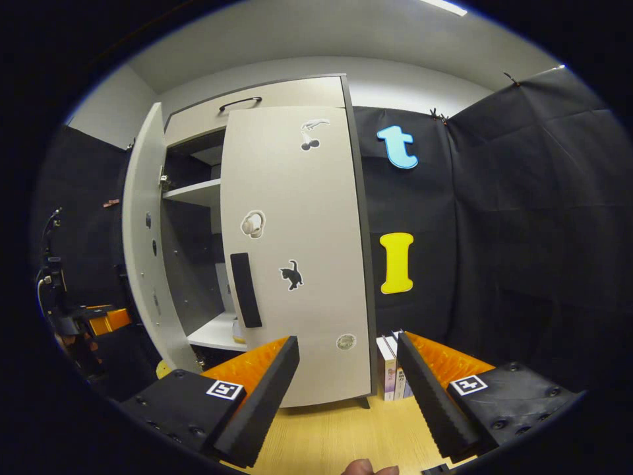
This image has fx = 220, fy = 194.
Measure how much further back point (449,224) is relative to point (482,295).
A) 2.033 m B) 0.946 m C) 0.440 m D) 0.205 m
D
Report the depth value at point (421,205).
A) 0.451 m B) 2.181 m C) 4.795 m D) 0.992 m
D
Camera-to-point (307,337) range?
A) 0.400 m B) 0.125 m C) 0.224 m
A
How far does point (514,166) lie from the point of view of this shot?
A) 0.559 m B) 0.905 m C) 0.346 m D) 1.463 m
A
